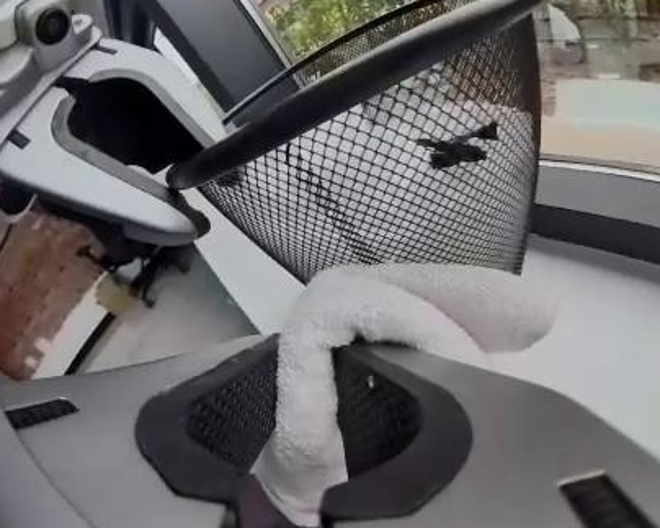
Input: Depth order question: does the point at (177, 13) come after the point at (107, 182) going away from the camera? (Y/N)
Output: Y.
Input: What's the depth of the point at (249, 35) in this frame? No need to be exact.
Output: 11 inches.
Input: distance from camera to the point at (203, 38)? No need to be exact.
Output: 9 inches.
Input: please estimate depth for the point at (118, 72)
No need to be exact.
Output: 3 inches.
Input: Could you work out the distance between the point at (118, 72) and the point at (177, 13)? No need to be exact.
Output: 12 inches.
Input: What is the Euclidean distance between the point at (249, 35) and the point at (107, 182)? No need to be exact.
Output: 15 inches.
